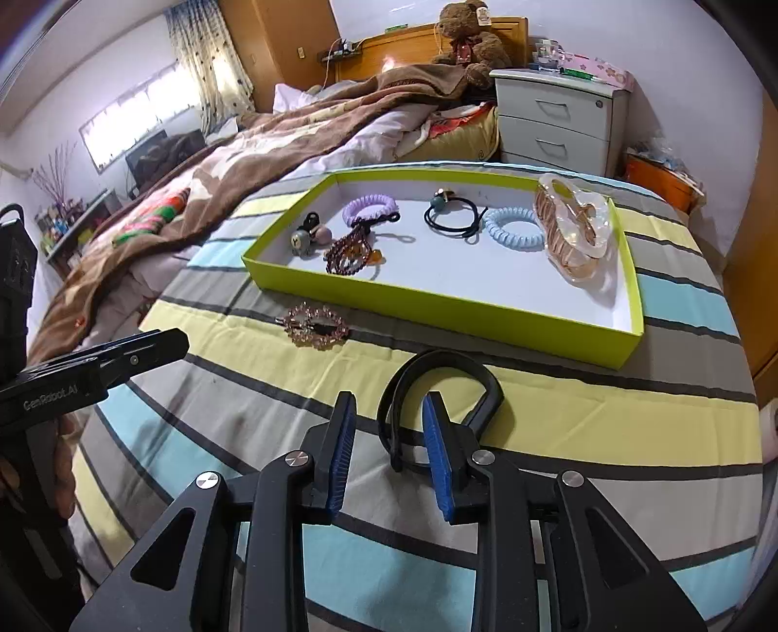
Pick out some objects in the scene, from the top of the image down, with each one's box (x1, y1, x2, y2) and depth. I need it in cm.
1. brown blanket: [28, 65, 466, 364]; 83.0 cm
2. gray drawer cabinet: [491, 70, 629, 176]; 59.4 cm
3. purple coiled hair tie: [342, 194, 398, 228]; 28.0 cm
4. black hair tie: [424, 194, 488, 239]; 24.5 cm
5. light blue coiled hair tie: [482, 207, 545, 251]; 21.7 cm
6. black headband: [377, 349, 504, 472]; 14.4 cm

